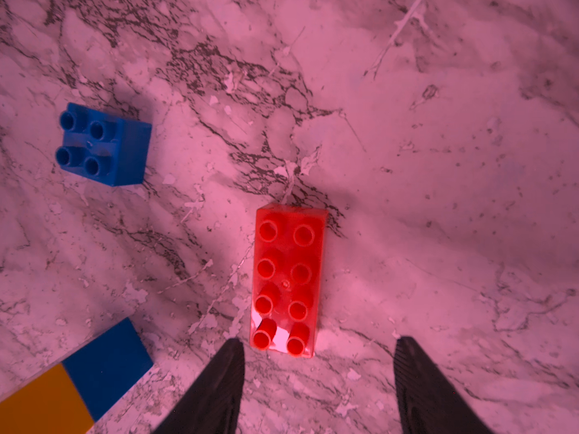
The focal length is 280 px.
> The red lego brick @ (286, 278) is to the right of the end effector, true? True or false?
False.
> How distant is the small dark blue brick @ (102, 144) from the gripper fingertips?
Roughly 13.2 cm.
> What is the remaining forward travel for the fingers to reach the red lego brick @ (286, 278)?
3.5 cm.
